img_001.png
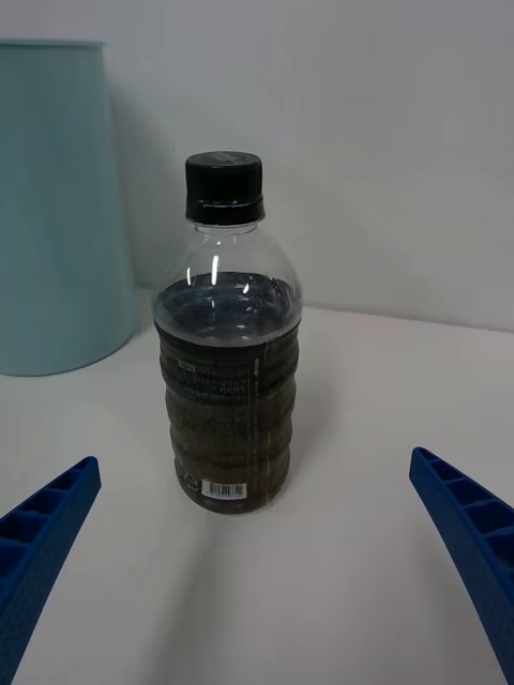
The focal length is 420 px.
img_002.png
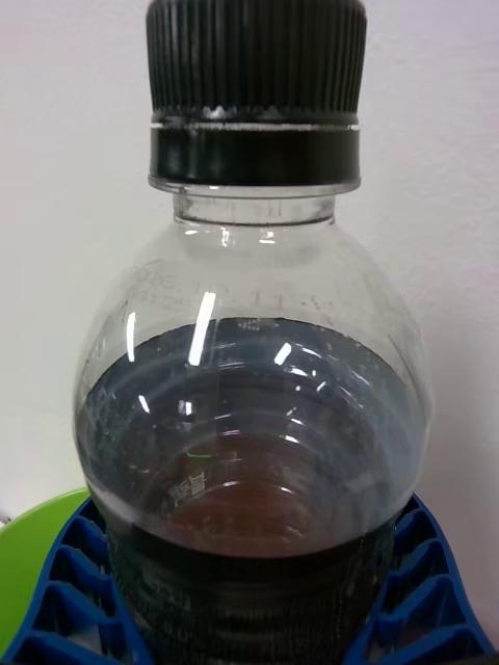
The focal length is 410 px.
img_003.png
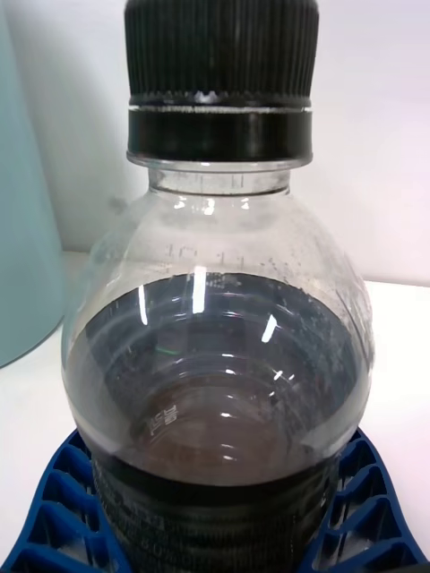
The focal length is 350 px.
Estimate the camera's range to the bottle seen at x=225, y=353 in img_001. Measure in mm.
168 millimeters

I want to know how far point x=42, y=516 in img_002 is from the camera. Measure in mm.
331 millimeters

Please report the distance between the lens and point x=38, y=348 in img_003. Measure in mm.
234 millimeters

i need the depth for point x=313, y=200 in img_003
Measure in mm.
267 millimeters

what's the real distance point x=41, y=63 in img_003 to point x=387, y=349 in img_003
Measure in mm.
304 millimeters

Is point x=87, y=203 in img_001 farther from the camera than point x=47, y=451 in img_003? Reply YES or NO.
YES

